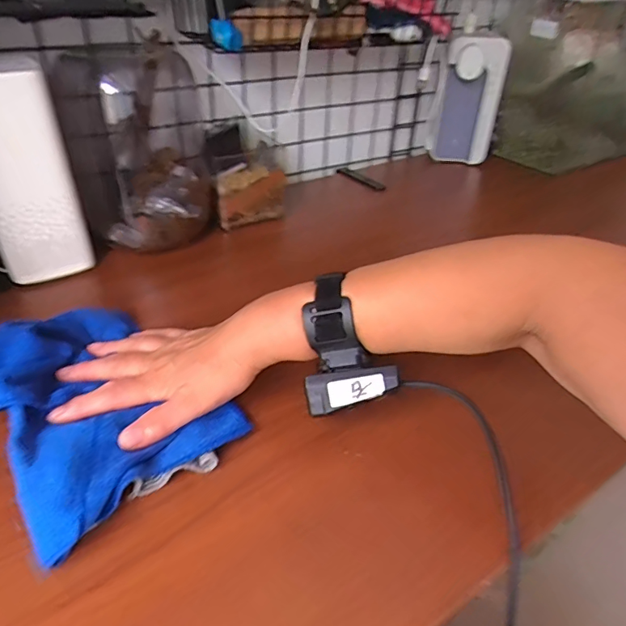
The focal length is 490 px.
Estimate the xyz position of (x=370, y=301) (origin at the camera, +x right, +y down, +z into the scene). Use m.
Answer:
(0.039, -0.008, 0.330)

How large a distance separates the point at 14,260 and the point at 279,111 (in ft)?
1.389

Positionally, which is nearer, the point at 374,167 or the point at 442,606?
the point at 442,606

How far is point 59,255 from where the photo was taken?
522 millimetres

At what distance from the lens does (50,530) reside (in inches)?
11.51

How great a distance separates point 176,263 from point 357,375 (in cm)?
38.1

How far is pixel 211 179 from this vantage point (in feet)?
1.977

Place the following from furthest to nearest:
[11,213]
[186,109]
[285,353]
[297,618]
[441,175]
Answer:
[441,175], [186,109], [11,213], [285,353], [297,618]

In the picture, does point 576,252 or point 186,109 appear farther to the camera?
point 186,109

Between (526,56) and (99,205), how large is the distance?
0.747 metres

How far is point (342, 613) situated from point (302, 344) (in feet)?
0.542

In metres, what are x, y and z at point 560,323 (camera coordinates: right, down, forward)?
(0.142, 0.006, 0.279)

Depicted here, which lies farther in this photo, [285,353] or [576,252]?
[285,353]

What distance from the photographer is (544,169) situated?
796mm

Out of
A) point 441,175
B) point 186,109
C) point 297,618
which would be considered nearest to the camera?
point 297,618

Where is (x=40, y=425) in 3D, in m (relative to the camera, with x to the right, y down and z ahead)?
(-0.201, 0.083, 0.358)

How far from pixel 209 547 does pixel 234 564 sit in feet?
0.060

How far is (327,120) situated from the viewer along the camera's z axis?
0.777m

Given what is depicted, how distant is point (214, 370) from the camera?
360mm

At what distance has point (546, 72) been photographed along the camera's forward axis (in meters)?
0.818

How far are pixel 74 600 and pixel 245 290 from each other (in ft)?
1.275

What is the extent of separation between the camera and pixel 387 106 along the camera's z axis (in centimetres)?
82.1

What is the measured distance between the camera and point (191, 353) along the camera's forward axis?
377mm
